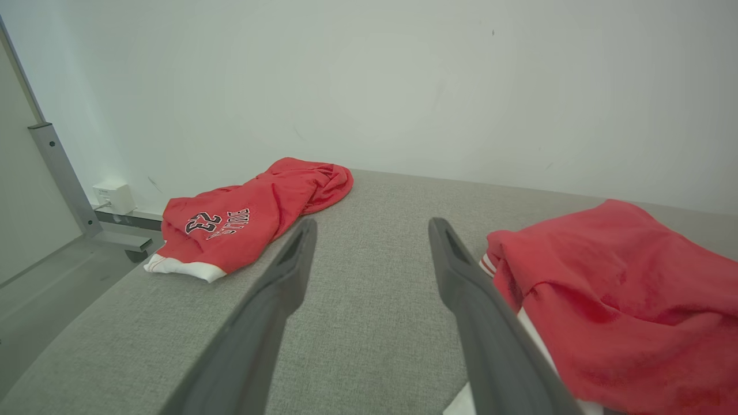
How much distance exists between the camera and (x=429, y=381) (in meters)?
0.195

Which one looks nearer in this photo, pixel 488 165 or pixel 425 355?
pixel 425 355

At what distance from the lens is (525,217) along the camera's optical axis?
1.205ft

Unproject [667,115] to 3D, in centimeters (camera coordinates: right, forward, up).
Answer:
(60.1, 52.9, 20.8)

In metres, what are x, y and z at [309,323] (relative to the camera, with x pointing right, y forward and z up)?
(-0.050, 0.229, -0.087)

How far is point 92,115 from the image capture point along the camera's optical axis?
738 millimetres

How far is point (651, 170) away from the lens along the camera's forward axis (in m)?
0.581

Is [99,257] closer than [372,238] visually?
No

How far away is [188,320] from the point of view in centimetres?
23.1

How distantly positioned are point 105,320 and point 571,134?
31.10 inches

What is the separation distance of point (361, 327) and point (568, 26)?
0.638m

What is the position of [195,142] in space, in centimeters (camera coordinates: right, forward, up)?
(-46.3, 72.6, 20.1)

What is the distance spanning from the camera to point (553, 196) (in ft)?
1.461

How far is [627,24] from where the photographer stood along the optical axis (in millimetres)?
476

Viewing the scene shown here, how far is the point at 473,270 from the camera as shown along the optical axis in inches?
3.15

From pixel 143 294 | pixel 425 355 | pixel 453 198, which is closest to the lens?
pixel 425 355

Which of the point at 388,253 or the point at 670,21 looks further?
the point at 670,21

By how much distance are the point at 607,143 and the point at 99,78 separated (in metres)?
1.229

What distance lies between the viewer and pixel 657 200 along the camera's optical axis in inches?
23.83

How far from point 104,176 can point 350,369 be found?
1054 mm

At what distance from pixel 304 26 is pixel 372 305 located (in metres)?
0.587

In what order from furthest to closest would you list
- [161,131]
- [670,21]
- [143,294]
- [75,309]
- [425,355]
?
[161,131], [75,309], [670,21], [143,294], [425,355]

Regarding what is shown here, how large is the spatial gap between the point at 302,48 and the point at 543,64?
0.488m
